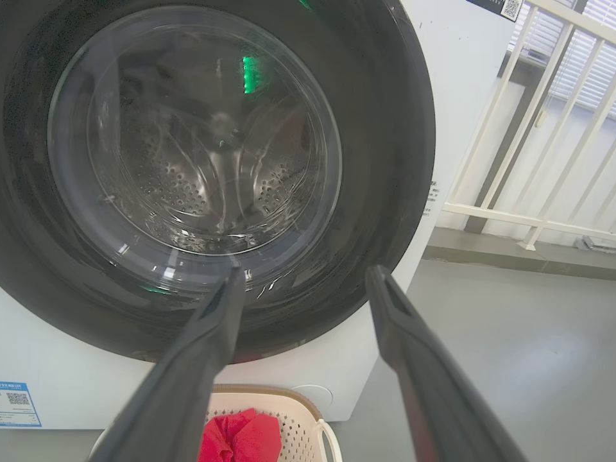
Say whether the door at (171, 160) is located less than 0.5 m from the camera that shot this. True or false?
True.
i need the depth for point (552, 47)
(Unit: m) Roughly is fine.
Roughly 1.24 m.
